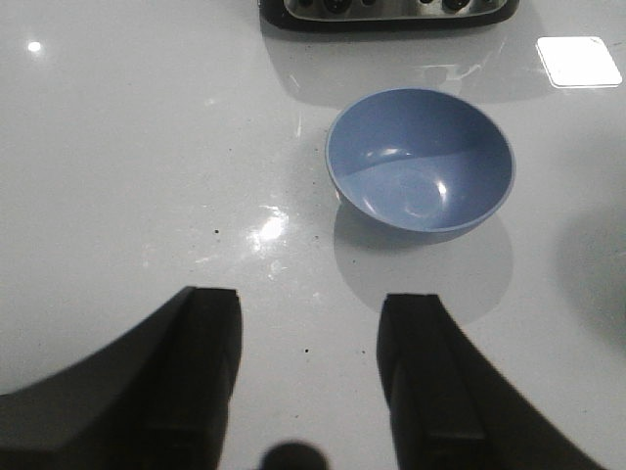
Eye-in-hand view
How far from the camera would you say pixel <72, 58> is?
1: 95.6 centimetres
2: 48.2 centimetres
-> 2
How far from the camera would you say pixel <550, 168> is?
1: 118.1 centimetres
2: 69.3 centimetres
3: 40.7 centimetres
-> 3
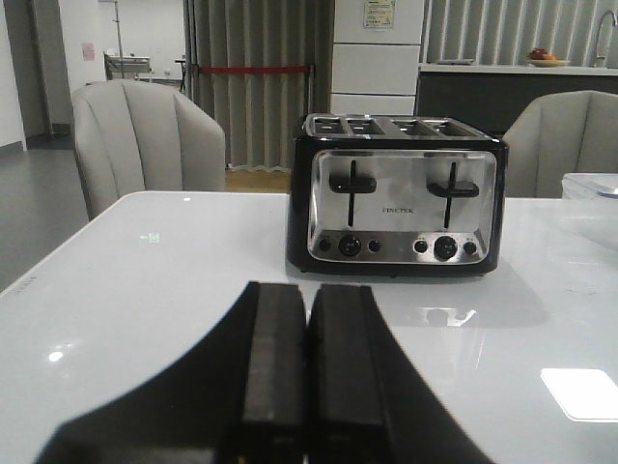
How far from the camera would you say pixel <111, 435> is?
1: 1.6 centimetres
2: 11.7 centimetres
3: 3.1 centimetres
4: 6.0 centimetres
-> 4
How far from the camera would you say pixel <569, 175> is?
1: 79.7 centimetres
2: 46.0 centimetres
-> 1
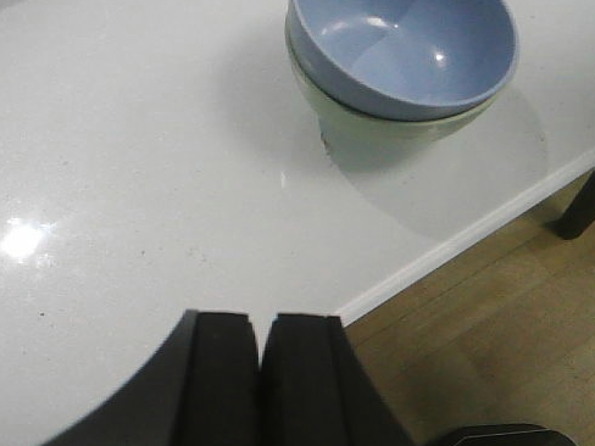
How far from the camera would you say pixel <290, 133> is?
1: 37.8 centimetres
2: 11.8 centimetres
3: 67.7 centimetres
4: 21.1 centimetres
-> 1
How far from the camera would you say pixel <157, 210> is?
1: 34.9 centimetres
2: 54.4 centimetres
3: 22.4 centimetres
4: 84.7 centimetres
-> 1
